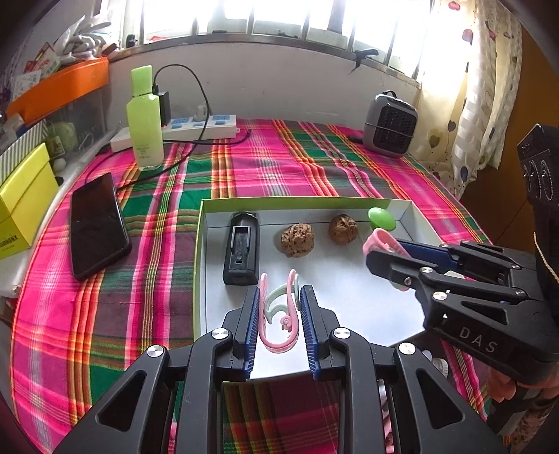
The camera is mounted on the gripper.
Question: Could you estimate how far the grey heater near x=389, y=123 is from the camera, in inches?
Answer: 14.0 in

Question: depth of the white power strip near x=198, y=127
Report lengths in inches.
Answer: 12.8 in

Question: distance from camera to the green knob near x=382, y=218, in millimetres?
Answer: 201 mm

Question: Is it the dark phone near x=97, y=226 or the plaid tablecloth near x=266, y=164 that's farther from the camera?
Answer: The plaid tablecloth

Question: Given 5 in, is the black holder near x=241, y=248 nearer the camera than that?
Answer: No

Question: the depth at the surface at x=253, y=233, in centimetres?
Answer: 18.0 cm

